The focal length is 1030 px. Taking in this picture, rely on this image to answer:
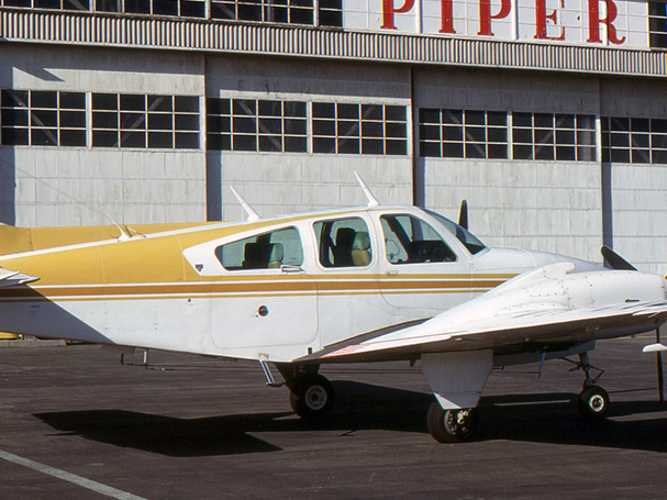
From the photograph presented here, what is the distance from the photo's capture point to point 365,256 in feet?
40.9

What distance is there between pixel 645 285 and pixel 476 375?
7.58 ft

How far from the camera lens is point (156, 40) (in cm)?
3756

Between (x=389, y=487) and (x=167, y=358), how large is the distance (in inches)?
620

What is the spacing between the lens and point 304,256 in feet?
40.2

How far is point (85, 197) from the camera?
36301mm

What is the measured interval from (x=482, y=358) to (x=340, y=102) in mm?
29628

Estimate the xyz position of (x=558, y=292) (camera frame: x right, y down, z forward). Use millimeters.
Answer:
(2548, 486, 11821)

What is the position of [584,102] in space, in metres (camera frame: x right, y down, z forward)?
(10.65, -6.27, 44.52)

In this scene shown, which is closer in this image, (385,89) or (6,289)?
(6,289)

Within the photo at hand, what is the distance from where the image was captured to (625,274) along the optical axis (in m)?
12.3

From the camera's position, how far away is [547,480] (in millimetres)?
9662

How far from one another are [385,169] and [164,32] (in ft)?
32.7

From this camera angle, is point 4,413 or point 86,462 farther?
point 4,413

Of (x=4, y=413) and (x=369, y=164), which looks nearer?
(x=4, y=413)

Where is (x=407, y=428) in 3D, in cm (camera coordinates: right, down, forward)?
(93, 226, 1314)

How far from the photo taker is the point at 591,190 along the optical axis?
44111 millimetres

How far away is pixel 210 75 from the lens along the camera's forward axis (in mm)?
38698

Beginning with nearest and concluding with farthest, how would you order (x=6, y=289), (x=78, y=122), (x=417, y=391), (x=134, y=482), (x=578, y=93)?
1. (x=134, y=482)
2. (x=6, y=289)
3. (x=417, y=391)
4. (x=78, y=122)
5. (x=578, y=93)

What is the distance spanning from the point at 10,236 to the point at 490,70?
33.3 meters

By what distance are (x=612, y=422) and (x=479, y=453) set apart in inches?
125

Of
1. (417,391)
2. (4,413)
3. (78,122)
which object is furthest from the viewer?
(78,122)

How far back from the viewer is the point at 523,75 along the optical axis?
43493 millimetres
